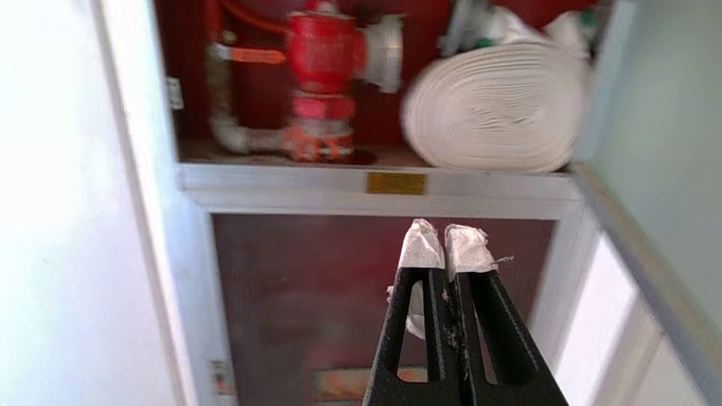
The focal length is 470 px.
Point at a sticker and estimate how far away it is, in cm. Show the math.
Pixel: (405, 184)
Opposite edges: (366, 182), (425, 184)
Size in pixels = √((425 - 366)² + (184 - 182)²) = 59 px
Real size ≈ 8.6 cm
Depth = focal length · real size / size in pixels = 470 · 8.6 / 59 = 68.5 cm
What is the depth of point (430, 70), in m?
0.673
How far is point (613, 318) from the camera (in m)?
0.741
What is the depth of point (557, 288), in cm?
81.9
